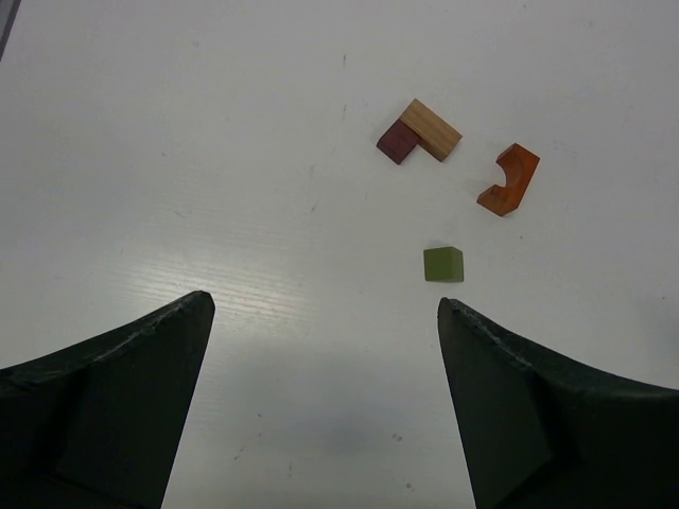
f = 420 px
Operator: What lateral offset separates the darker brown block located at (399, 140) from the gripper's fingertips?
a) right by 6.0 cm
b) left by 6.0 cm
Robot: a) right by 6.0 cm
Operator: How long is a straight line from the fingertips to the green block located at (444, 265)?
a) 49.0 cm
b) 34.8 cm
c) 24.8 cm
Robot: c) 24.8 cm
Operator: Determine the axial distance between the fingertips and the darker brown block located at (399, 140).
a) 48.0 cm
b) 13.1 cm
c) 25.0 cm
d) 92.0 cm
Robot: c) 25.0 cm
